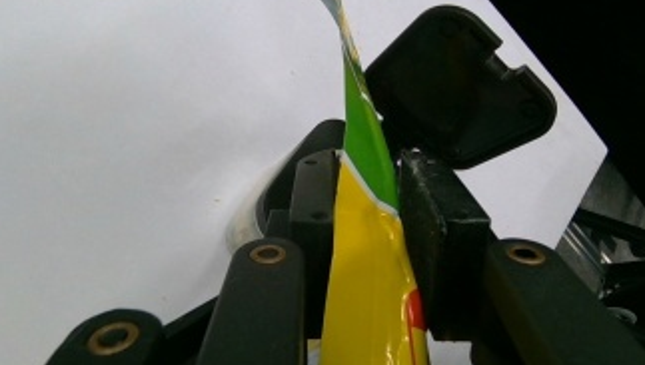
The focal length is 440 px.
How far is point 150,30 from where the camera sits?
0.28m

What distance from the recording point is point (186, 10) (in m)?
0.29

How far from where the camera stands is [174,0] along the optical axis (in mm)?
293

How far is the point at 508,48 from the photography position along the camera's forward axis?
1.406 ft

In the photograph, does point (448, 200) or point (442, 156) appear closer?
point (448, 200)

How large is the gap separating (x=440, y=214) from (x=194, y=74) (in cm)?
24.3

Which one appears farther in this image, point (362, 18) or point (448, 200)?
point (362, 18)

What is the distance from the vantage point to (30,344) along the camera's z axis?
0.21 m

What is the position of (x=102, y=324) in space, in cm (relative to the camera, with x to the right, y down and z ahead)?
(-3.1, 2.0, 6.2)

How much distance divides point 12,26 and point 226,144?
0.447 ft

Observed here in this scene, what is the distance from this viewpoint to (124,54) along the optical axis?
0.27 meters

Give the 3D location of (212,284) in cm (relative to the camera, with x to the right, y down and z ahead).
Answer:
(-6.4, 6.0, 25.5)

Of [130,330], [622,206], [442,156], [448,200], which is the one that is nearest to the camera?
[130,330]

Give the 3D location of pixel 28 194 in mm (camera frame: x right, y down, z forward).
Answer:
(-155, 6, 228)

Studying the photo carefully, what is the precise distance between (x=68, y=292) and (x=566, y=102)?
46.5 centimetres

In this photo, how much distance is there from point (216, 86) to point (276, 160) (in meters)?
0.06

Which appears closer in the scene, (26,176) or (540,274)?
(540,274)

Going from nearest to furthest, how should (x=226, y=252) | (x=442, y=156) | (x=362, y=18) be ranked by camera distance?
(x=442, y=156)
(x=226, y=252)
(x=362, y=18)

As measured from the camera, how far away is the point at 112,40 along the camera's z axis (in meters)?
0.27

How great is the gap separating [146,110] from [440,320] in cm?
23.5

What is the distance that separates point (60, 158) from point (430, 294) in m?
0.23

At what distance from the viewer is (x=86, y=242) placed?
0.23 meters

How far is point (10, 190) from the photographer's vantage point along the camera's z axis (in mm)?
225
